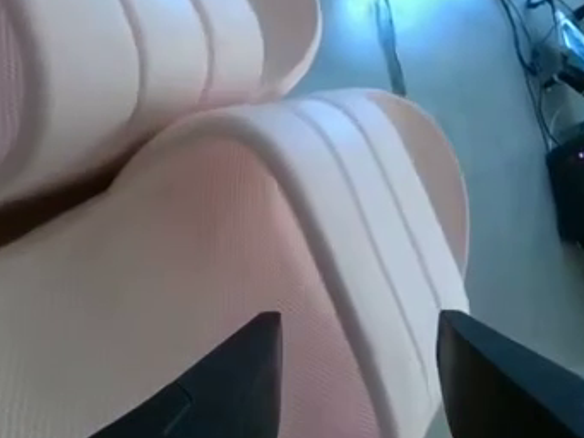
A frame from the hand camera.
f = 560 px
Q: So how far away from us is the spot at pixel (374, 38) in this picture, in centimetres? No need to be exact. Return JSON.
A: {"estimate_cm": 212}
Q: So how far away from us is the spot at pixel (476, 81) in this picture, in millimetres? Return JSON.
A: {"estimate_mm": 2451}
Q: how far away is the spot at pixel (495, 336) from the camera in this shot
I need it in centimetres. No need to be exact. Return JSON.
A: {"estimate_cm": 9}
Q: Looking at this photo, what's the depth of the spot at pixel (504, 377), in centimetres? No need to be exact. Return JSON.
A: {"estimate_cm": 7}
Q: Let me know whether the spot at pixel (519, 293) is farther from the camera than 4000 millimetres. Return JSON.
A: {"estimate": false}
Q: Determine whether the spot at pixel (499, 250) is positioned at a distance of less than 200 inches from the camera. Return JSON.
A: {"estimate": true}
